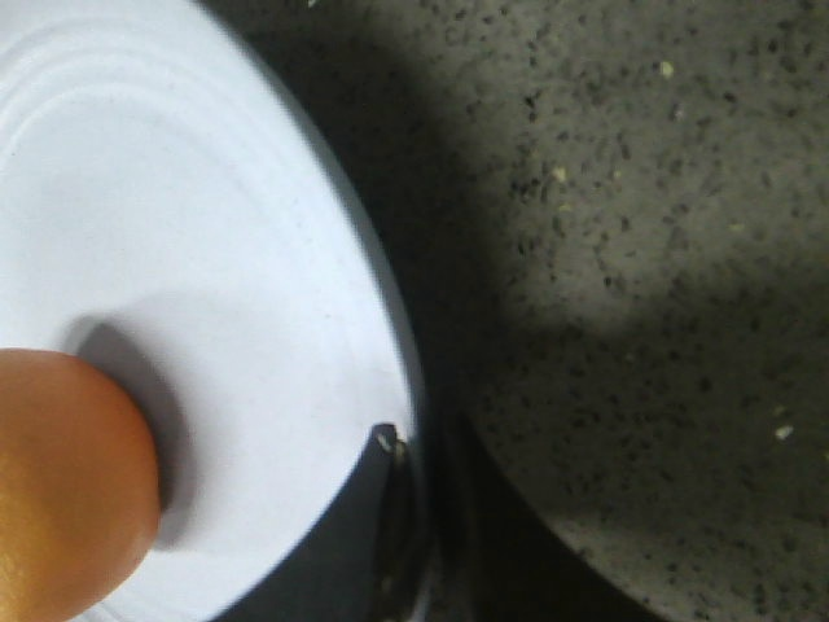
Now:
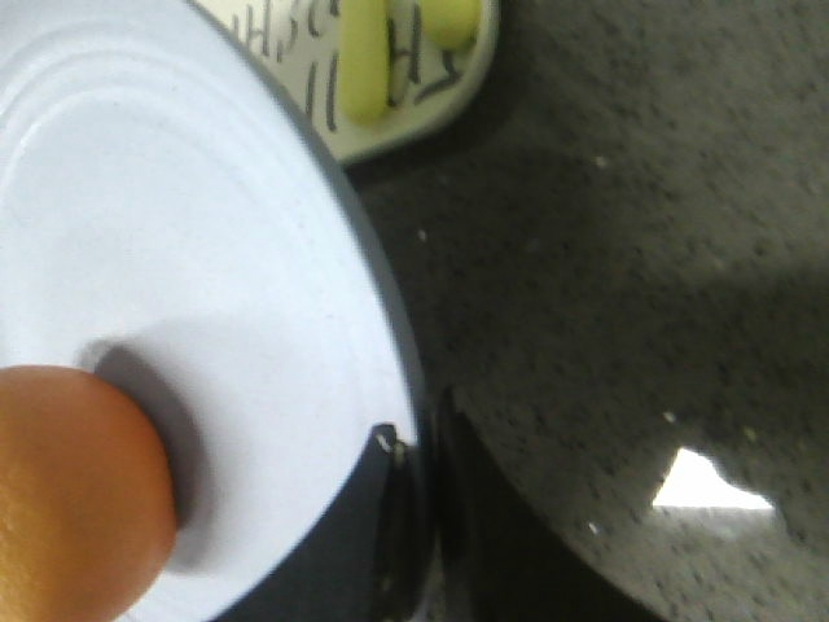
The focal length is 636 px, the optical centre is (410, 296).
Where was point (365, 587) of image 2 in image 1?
on the gripper
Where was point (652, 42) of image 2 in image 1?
out of view
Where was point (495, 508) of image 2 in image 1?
on the gripper
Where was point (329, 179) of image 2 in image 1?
moved
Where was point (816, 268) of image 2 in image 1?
out of view
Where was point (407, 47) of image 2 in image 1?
out of view
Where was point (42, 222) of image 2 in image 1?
out of view
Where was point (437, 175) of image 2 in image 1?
out of view
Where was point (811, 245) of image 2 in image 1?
out of view
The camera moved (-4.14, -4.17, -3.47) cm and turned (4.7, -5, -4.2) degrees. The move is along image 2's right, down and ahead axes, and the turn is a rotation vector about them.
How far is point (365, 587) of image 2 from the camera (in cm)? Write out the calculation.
Same point in image 1: it moves with the camera, so can't triangulate
Depth ~ 6.7 cm
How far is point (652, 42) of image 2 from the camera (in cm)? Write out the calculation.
Same point in image 1: out of view, so can't triangulate
Depth ~ 17.3 cm
